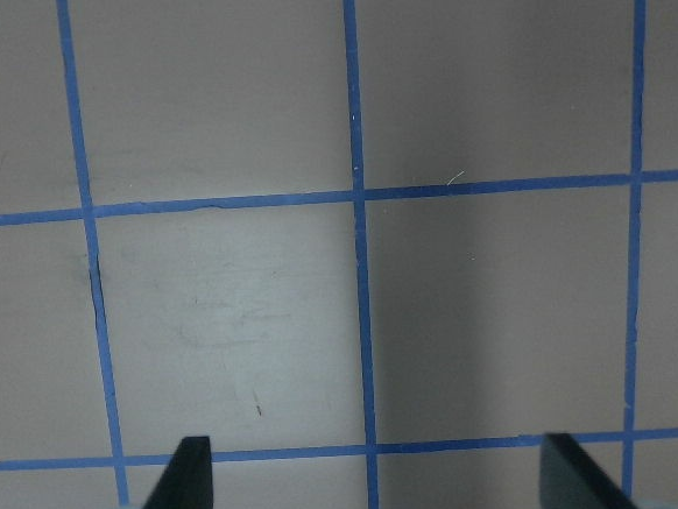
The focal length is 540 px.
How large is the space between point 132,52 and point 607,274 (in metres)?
0.455

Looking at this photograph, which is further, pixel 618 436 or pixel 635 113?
pixel 618 436

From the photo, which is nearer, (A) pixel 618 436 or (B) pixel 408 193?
(B) pixel 408 193

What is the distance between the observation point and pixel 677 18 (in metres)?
0.448

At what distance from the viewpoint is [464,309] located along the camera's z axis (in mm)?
486

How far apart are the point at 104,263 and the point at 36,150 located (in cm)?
11.3

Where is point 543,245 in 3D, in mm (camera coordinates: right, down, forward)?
(180, -8, 477)

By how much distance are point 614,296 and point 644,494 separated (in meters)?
0.197

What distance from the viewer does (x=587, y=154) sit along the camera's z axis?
46.5 centimetres

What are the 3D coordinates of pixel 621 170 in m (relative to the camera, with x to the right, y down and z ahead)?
(0.244, -0.072, 0.467)

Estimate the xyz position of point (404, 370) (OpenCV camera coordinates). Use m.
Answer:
(0.060, 0.107, 0.495)

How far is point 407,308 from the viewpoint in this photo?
1.595 ft

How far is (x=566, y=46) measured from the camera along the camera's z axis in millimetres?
452

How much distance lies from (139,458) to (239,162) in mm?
295

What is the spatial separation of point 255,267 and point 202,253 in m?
0.049

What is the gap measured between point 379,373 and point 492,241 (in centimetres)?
15.6

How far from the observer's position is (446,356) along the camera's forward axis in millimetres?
493

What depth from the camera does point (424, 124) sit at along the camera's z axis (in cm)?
46.2

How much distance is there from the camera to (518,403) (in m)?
0.499

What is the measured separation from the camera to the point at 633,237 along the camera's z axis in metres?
0.476
